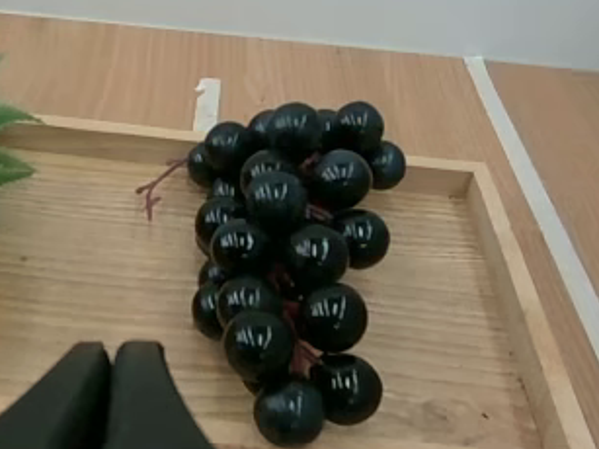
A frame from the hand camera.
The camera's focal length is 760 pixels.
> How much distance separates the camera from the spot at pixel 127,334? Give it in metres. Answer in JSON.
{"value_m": 0.267}
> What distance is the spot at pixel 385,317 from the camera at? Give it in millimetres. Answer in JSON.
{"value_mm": 294}
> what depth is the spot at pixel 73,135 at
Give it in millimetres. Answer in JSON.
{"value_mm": 332}
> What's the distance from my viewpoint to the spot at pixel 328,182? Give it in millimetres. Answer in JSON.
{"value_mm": 268}
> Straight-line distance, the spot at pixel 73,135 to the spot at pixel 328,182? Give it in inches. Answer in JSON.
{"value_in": 5.2}
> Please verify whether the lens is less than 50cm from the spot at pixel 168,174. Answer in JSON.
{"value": true}
